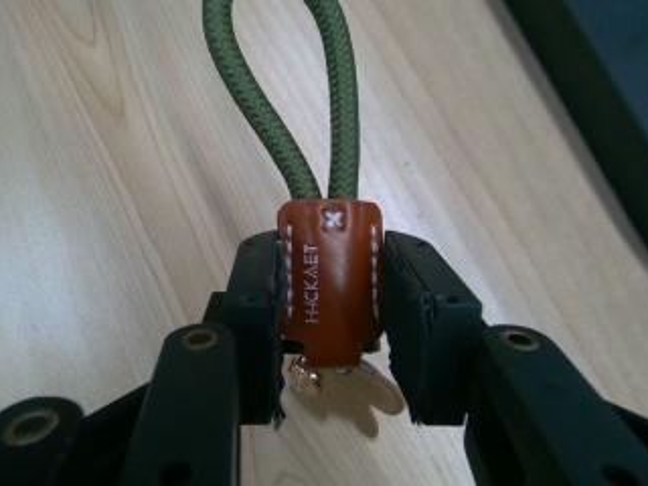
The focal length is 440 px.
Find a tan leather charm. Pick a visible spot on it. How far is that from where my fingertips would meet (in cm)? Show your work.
Where the fingertips would meet: at (329, 268), depth ≈ 11.2 cm
Tan leather charm: at (329, 227), depth ≈ 9.6 cm
Forward = object depth - fingertip depth = 9.6 - 11.2 = -1.6 cm
Right of the fingertips ≈ -0.1 cm
Down from the fingertips ≈ -1.0 cm
Distance = √(forward² + right² + down²) = √((-1.6)² + (-0.1)² + (-1.0)²) = 1.9 cm
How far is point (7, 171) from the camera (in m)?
0.20
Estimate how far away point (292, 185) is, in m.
0.11
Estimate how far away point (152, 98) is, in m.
0.20
